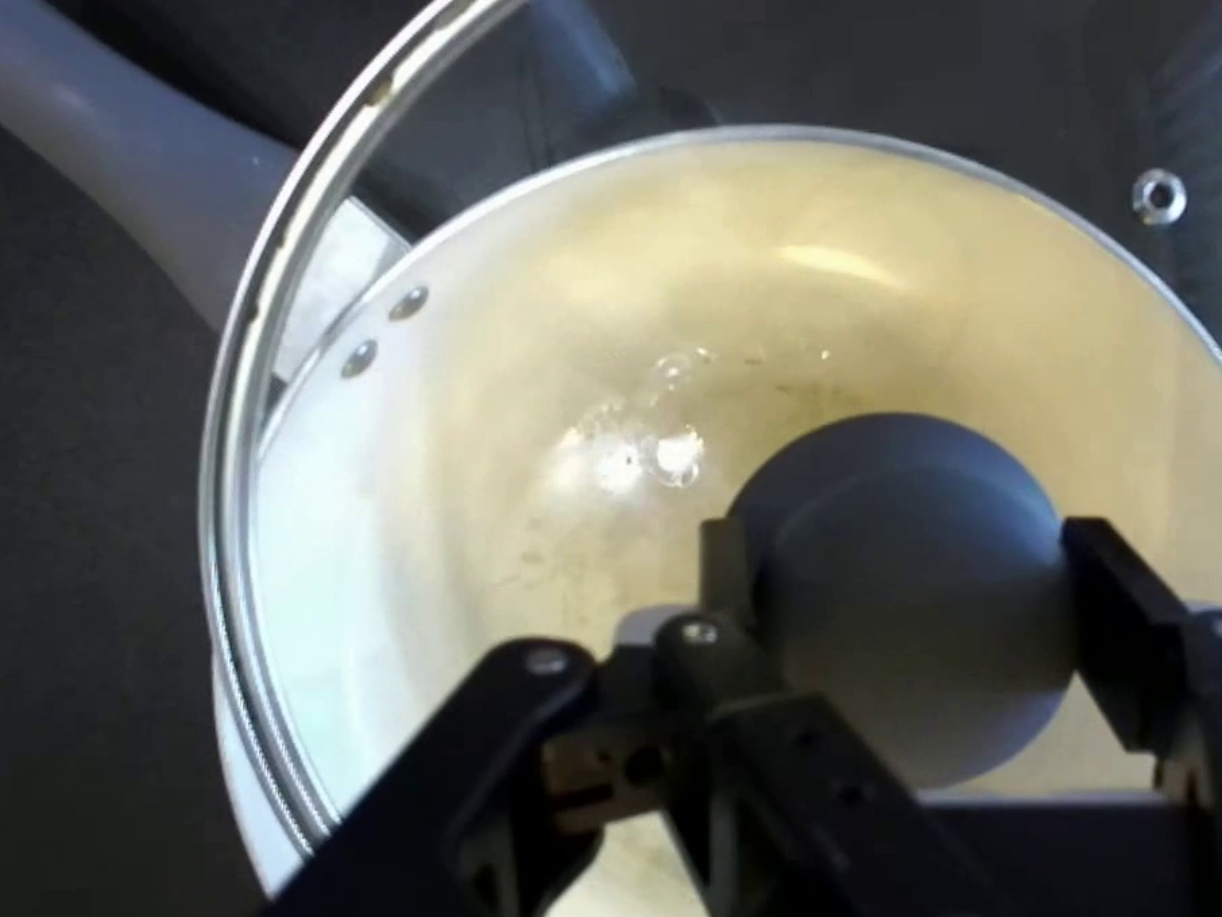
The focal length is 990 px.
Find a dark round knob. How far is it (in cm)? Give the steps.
Location: (912, 608)
Edge pixels: (762, 467), (1060, 700)
Apparent size = sqrt((1060 - 762)^2 + (700 - 467)^2) = 378 px
Actual size: about 5.9 cm
Depth = focal length * actual size / apparent size = 990 * 5.9 / 378 = 15.5 cm
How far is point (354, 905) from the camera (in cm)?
8.1
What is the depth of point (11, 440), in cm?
30.0
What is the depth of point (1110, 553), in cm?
15.1
